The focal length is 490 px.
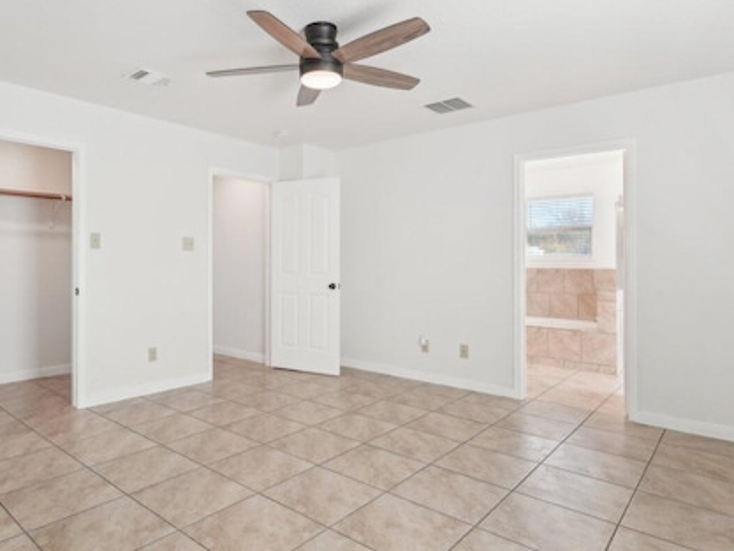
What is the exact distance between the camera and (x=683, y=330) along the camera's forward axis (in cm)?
386

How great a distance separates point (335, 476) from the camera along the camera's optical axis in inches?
110

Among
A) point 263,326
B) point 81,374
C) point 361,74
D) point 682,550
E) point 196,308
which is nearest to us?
point 682,550

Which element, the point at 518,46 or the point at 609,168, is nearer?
the point at 518,46

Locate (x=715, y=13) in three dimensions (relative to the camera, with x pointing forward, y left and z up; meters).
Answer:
(2.75, -1.78, 1.37)

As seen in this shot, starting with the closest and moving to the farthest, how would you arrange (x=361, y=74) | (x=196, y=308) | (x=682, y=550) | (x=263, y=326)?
(x=682, y=550) → (x=361, y=74) → (x=196, y=308) → (x=263, y=326)

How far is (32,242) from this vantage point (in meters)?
4.56

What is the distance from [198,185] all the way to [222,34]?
7.24 feet

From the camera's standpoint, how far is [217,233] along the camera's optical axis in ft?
20.2

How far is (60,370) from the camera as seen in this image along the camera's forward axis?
4.83 meters

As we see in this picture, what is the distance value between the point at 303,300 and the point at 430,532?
3.20 m

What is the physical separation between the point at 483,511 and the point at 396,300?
2.85 metres

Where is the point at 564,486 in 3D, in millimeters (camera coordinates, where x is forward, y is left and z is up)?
(2848, -1021, -1116)

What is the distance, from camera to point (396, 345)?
5.23m

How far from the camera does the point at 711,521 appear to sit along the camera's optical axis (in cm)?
255

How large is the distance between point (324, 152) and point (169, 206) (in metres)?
1.95

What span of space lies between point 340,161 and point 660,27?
3.33 m

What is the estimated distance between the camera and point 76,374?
3761mm

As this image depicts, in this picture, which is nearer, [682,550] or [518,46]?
[682,550]

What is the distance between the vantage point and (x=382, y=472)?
2.88m

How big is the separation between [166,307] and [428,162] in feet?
9.49

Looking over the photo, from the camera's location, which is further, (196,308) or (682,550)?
(196,308)

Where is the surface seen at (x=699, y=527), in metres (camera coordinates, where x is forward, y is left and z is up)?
(2.50, -1.47, -1.12)
